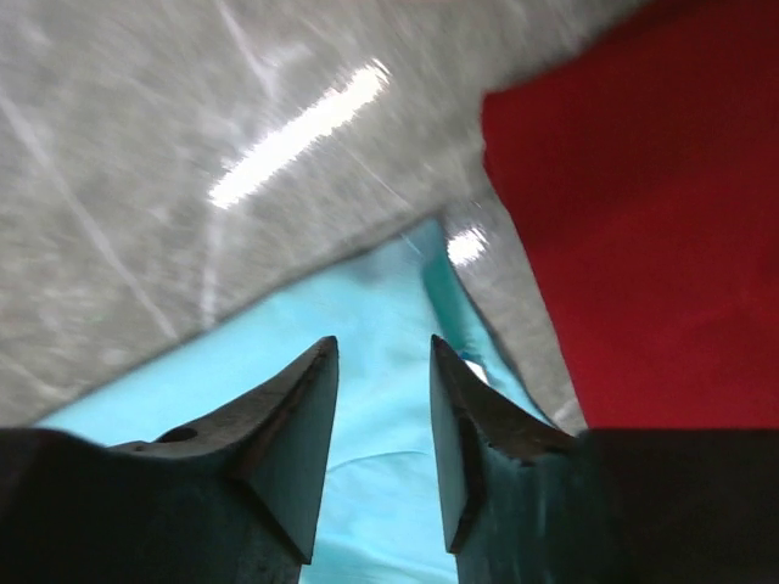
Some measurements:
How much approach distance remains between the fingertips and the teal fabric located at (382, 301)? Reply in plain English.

The approach depth from the fingertips to the teal fabric located at (382, 301) is about 1.9 inches.

